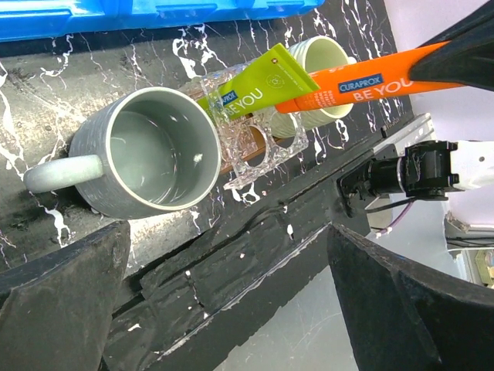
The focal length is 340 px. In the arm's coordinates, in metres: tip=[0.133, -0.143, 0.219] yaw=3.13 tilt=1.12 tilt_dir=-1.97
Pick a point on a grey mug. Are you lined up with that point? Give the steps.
Grey mug: pixel (141, 164)
Where the gripper would land if lowered vertically: (92, 225)
Error right in the image ≈ 0.033 m
Error up in the image ≈ 0.057 m
Image right, in the arm's axes = (cos(yaw), sin(yaw)) = (cos(3.13), sin(3.13)) = (-1.000, 0.012)
Image up, in the arm's axes = (-sin(yaw), cos(yaw)) = (-0.012, -1.000)
Move = error right × image right + error up × image up = 0.033 × (-1.000, 0.012) + 0.057 × (-0.012, -1.000) = (-0.034, -0.057) m
Target = tip + move = (0.133, -0.143) + (-0.034, -0.057) = (0.099, -0.200) m
Length of the move = √((-0.034)² + (-0.057)²) = 0.066 m
Lined up (within 0.02 m)? 0.066 ≥ 0.02, so no
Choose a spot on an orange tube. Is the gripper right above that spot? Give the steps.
Orange tube: pixel (369, 80)
Where the gripper would land if lowered vertically: (92, 225)
Error right in the image ≈ 0.127 m
Error up in the image ≈ 0.103 m
Image right, in the arm's axes = (cos(yaw), sin(yaw)) = (cos(3.13), sin(3.13)) = (-1.000, 0.012)
Image up, in the arm's axes = (-sin(yaw), cos(yaw)) = (-0.012, -1.000)
Move = error right × image right + error up × image up = 0.127 × (-1.000, 0.012) + 0.103 × (-0.012, -1.000) = (-0.128, -0.101) m
Target = tip + move = (0.133, -0.143) + (-0.128, -0.101) = (0.005, -0.244) m
Length of the move = √((-0.128)² + (-0.101)²) = 0.163 m
Lined up (within 0.02 m)? 0.163 ≥ 0.02, so no
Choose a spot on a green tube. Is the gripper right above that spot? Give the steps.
Green tube: pixel (273, 80)
Where the gripper would land if lowered vertically: (92, 225)
Error right in the image ≈ 0.080 m
Error up in the image ≈ 0.107 m
Image right, in the arm's axes = (cos(yaw), sin(yaw)) = (cos(3.13), sin(3.13)) = (-1.000, 0.012)
Image up, in the arm's axes = (-sin(yaw), cos(yaw)) = (-0.012, -1.000)
Move = error right × image right + error up × image up = 0.080 × (-1.000, 0.012) + 0.107 × (-0.012, -1.000) = (-0.081, -0.106) m
Target = tip + move = (0.133, -0.143) + (-0.081, -0.106) = (0.052, -0.249) m
Length of the move = √((-0.081)² + (-0.106)²) = 0.133 m
Lined up (within 0.02 m)? 0.133 ≥ 0.02, so no
